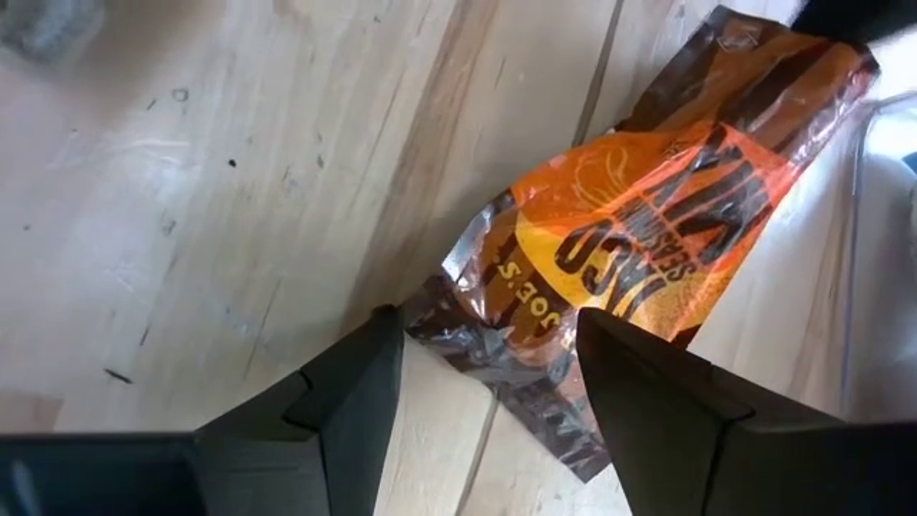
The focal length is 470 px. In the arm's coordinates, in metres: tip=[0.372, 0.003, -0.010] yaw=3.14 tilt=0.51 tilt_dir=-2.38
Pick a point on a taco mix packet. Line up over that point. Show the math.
Taco mix packet: pixel (619, 234)
Going straight down, the gripper lands at: (500, 336)
Error right in the image ≈ 0.015 m
Error up in the image ≈ 0.023 m
Image right, in the arm's axes = (cos(yaw), sin(yaw)) = (cos(3.14), sin(3.14)) = (-1.000, 0.002)
Image up, in the arm's axes = (-sin(yaw), cos(yaw)) = (-0.002, -1.000)
Move = error right × image right + error up × image up = 0.015 × (-1.000, 0.002) + 0.023 × (-0.002, -1.000) = (-0.015, -0.023) m
Goal = tip + move = (0.372, 0.003) + (-0.015, -0.023) = (0.357, -0.020) m
Length of the move = √((-0.015)² + (-0.023)²) = 0.027 m
Lined up before moving (within 0.02 m)? 0.027 ≥ 0.02, so no
